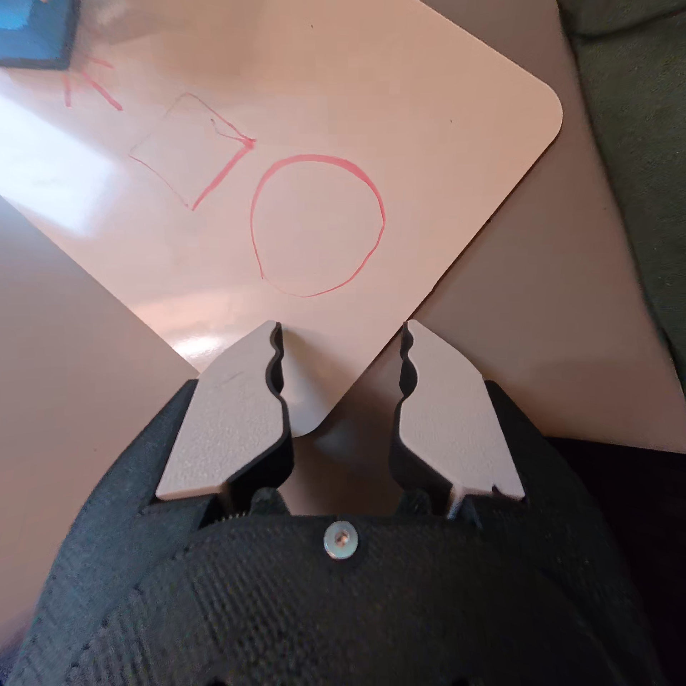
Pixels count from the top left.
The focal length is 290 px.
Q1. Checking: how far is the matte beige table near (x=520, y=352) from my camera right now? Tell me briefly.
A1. Looks like 5.6 inches.

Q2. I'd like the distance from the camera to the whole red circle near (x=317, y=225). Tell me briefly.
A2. 6.0 inches or so.

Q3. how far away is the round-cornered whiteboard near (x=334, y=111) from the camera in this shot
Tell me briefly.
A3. I'd estimate 6.2 inches.

